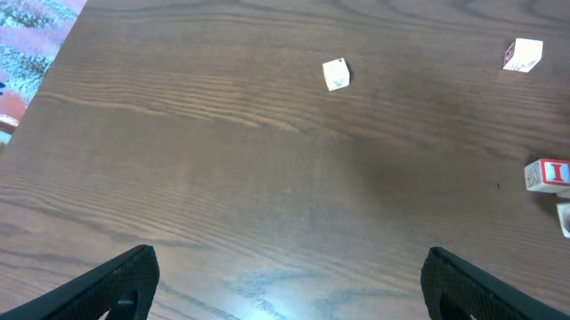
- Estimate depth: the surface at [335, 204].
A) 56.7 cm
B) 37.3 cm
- B)
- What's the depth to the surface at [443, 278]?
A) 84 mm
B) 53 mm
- A)
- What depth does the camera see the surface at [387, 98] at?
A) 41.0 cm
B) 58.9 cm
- A)
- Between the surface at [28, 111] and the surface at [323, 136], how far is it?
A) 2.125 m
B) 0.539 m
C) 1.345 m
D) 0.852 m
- B)
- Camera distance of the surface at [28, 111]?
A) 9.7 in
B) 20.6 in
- B)
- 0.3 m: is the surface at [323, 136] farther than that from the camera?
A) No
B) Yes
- B)
